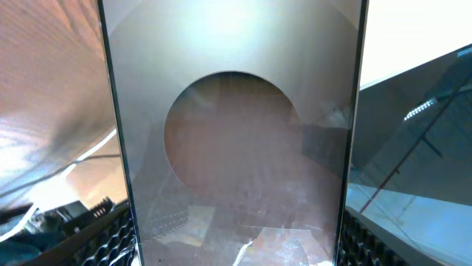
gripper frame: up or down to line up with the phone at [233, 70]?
up
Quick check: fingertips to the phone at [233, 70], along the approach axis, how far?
9 millimeters
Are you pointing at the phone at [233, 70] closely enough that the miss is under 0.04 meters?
no
